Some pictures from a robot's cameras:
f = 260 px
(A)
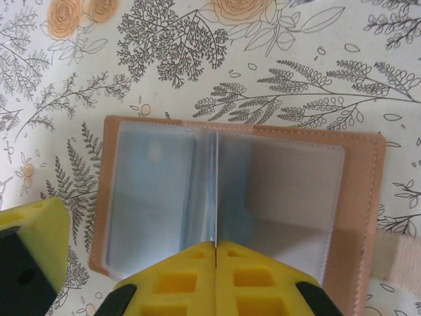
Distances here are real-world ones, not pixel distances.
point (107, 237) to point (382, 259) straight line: 15.9 cm
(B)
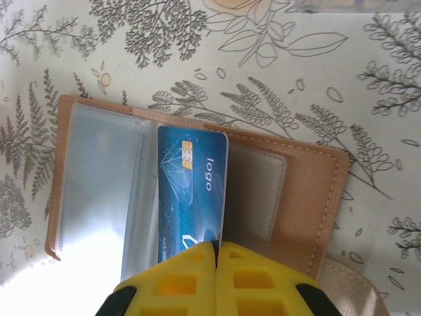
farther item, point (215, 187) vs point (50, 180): point (50, 180)
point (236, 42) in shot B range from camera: 11.0 cm
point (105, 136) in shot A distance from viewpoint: 17.8 cm
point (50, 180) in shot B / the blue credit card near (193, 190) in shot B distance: 12.7 cm
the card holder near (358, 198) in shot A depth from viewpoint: 11.5 cm
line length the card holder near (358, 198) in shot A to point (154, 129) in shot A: 11.6 cm
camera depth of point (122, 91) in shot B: 14.0 cm
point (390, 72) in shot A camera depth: 11.3 cm
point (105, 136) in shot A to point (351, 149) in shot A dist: 15.1 cm
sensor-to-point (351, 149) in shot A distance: 11.7 cm
